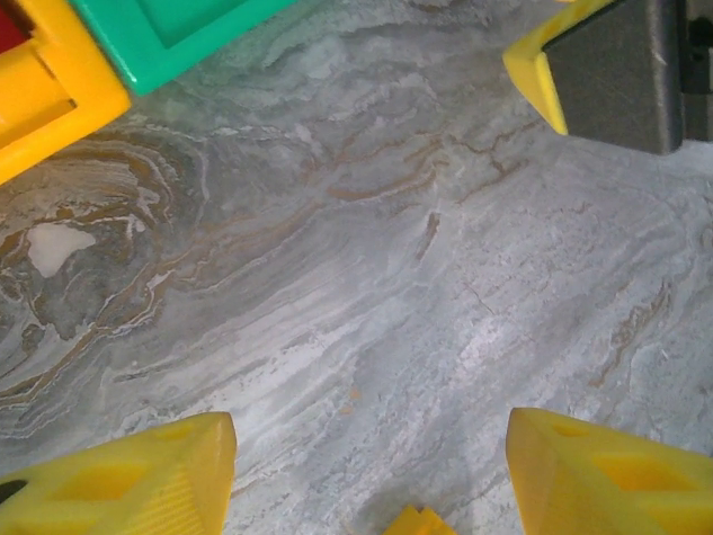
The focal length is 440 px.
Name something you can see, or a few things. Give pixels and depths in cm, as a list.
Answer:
- green bin (166,32): 14.2 cm
- yellow bin (42,94): 13.2 cm

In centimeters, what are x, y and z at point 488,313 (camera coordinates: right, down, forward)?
(6.2, 2.2, 20.7)

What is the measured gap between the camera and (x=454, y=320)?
20.2cm

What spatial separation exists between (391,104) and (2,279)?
170 millimetres

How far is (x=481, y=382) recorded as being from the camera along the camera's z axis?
20.3cm

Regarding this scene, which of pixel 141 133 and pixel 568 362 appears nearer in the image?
pixel 141 133

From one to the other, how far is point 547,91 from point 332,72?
0.094 m

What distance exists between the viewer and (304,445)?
0.179 meters

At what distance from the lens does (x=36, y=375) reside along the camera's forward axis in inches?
6.17

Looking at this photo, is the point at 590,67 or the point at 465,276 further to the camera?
the point at 465,276

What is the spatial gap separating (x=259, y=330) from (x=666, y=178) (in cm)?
23.7

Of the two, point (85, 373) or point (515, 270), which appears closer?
point (85, 373)

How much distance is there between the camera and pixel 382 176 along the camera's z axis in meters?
0.200

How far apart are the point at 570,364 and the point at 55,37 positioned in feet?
0.788

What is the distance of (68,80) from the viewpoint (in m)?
0.132

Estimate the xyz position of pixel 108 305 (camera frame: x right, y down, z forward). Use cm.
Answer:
(-9.3, 1.4, 16.5)

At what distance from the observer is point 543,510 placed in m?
0.075

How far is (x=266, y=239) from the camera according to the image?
7.22 inches
